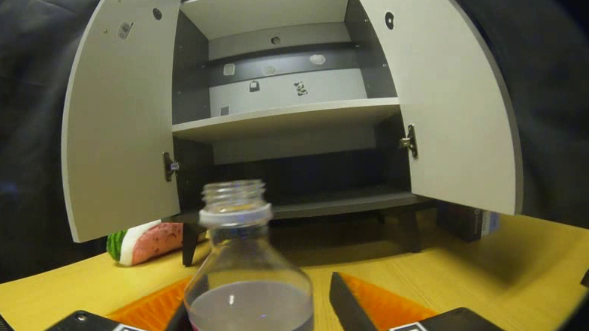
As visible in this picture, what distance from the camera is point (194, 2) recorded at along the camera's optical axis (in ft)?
1.621

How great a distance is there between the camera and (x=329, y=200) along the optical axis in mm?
436

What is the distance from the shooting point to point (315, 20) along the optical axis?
0.672 m

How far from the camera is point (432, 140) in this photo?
0.310m

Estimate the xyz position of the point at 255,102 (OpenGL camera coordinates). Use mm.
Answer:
(-115, 220, -705)

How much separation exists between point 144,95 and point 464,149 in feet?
1.615

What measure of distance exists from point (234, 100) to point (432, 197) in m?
0.626

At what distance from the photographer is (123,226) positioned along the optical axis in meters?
0.265

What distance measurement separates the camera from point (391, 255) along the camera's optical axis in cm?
40.2

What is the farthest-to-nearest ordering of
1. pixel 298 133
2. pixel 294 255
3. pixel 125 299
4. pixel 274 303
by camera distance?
pixel 298 133 → pixel 294 255 → pixel 125 299 → pixel 274 303

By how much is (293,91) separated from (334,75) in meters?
0.138

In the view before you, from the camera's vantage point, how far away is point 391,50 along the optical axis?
1.224 ft

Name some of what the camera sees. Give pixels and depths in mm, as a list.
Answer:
- cabinet (283,116): 434 mm
- bottle (249,320): 84 mm

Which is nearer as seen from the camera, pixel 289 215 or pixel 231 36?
pixel 289 215

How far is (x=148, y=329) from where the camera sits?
0.220ft

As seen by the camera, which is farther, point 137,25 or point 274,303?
point 137,25

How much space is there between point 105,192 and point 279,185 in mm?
471

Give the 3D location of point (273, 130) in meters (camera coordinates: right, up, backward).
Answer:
(-0.047, 0.092, -0.554)
